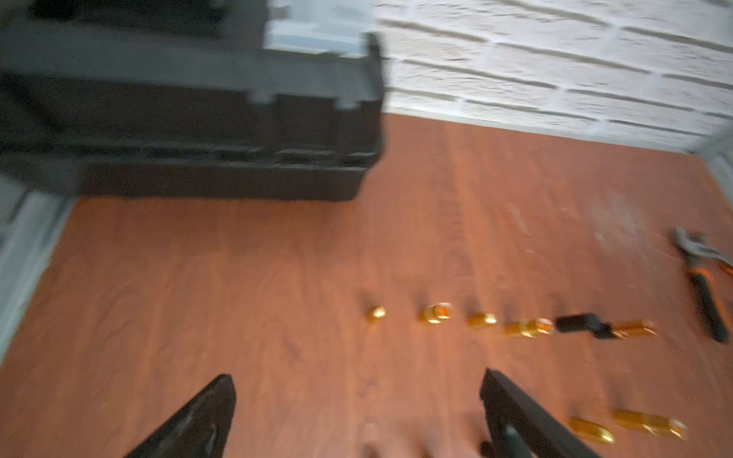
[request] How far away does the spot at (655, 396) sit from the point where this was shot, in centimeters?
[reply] 34.4 centimeters.
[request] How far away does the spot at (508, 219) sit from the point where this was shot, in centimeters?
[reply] 41.4 centimeters.
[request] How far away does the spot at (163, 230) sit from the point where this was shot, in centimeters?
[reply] 33.1 centimeters.
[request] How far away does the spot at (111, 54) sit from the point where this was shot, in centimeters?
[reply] 22.0 centimeters.
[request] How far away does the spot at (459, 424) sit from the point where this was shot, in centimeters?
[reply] 29.4 centimeters.
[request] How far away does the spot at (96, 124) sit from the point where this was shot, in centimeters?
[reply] 24.9 centimeters.
